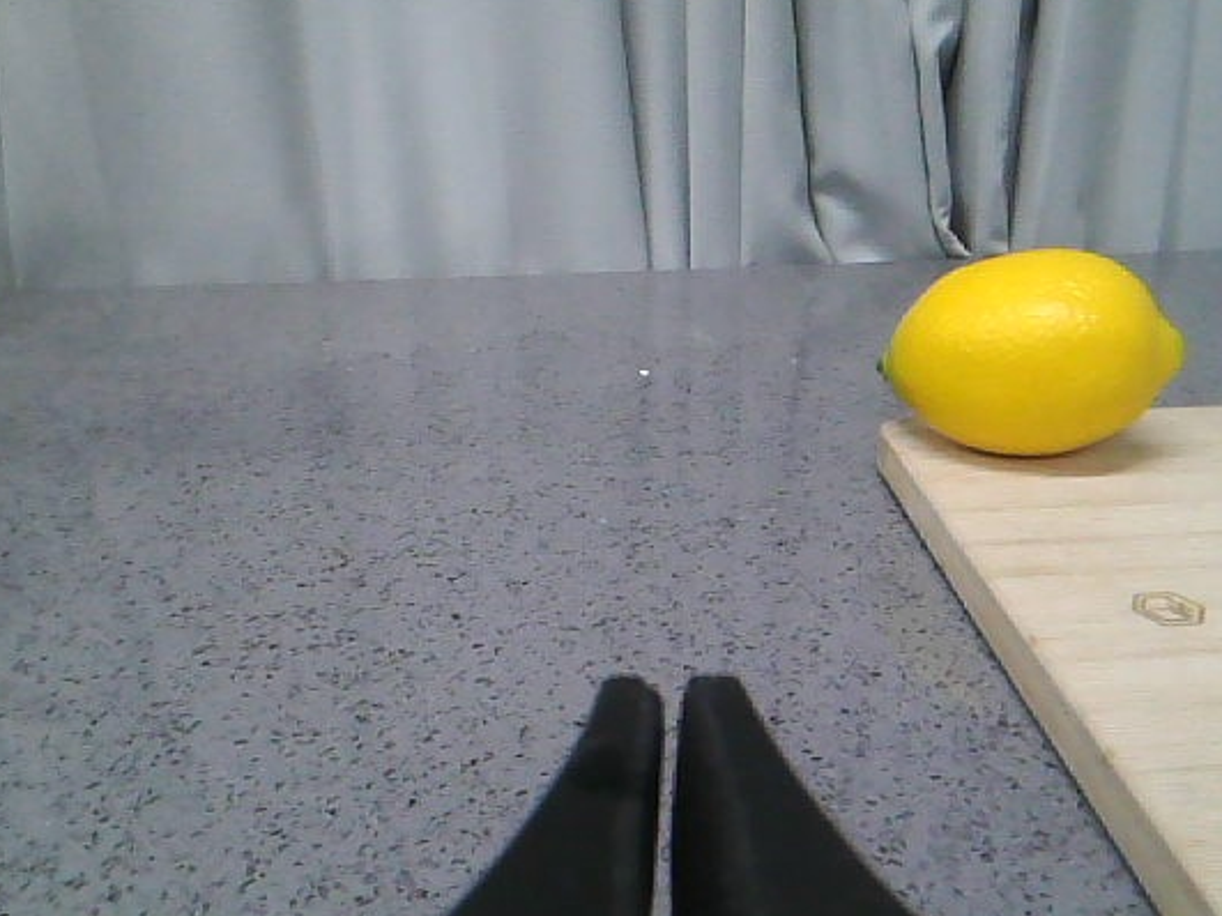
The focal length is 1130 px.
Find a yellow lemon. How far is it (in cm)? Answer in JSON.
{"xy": [1032, 353], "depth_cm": 34.1}
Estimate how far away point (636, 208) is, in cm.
70.3
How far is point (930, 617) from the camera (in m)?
0.318
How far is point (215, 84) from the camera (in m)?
0.643
